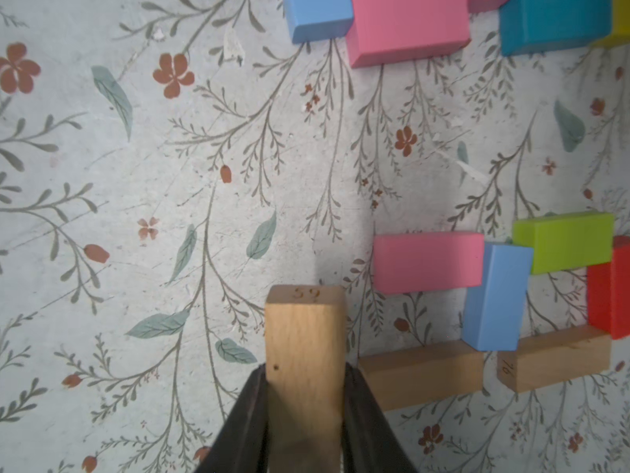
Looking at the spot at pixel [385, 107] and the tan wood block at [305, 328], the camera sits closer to the tan wood block at [305, 328].
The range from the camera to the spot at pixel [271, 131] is 13.5 cm.
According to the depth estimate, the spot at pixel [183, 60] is 12.3 cm from the camera.
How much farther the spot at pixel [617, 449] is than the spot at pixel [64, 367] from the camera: 9.0 cm.
